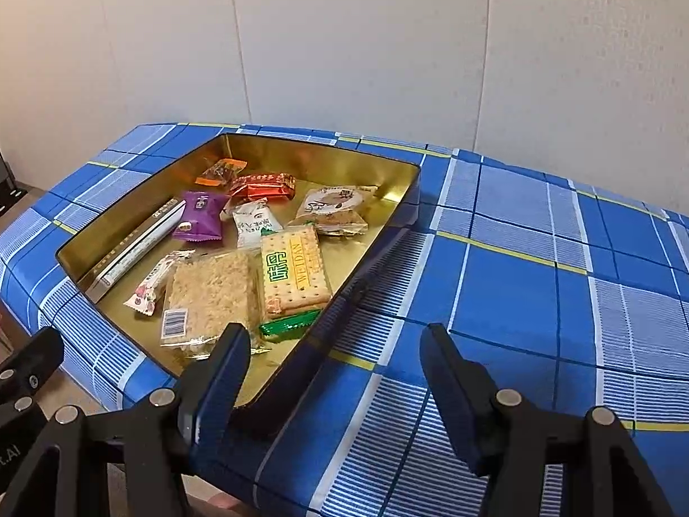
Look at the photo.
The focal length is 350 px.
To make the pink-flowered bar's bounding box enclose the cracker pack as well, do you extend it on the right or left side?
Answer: Right.
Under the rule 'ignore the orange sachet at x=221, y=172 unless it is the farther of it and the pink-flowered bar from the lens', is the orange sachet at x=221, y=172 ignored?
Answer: No.
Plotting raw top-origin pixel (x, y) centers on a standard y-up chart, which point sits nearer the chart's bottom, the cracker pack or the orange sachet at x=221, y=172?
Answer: The orange sachet.
